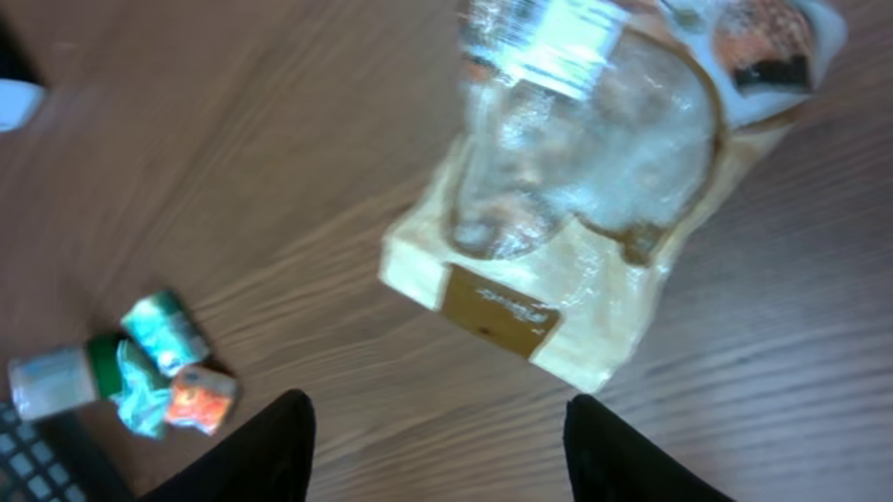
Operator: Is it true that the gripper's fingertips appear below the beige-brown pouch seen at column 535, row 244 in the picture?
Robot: Yes
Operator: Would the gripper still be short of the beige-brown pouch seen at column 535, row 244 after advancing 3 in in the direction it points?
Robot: Yes
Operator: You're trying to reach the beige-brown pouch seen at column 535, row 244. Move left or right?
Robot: right
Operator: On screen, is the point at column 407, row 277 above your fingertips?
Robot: Yes
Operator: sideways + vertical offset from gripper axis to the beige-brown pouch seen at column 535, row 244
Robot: Right: 1.9 in, down: 1.1 in
